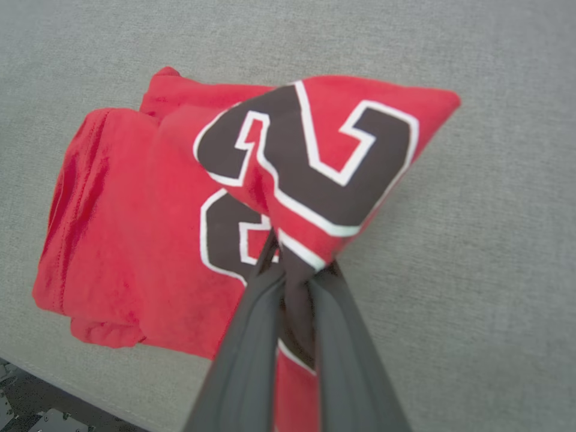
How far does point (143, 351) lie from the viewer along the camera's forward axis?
0.642 feet

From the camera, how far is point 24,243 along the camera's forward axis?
229 mm

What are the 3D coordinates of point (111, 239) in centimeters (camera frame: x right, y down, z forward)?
(-10.8, 1.4, 17.9)

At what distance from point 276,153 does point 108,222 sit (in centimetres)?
14.6

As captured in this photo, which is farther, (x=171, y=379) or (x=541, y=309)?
(x=171, y=379)

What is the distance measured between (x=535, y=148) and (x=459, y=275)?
0.098 meters

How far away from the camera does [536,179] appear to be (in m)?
0.176

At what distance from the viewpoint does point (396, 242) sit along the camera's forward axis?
0.591 feet

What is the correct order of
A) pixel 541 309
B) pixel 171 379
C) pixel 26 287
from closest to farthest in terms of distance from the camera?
pixel 541 309 → pixel 171 379 → pixel 26 287

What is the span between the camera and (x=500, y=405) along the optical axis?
6.11 inches

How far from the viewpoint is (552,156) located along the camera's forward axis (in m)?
0.178

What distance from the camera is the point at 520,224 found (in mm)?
172

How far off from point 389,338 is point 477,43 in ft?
0.714

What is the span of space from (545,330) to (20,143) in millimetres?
408

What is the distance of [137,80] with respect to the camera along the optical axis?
24.2 centimetres

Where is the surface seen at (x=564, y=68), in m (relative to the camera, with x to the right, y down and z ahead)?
(0.195, -0.104, 0.194)

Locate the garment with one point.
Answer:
(137, 240)
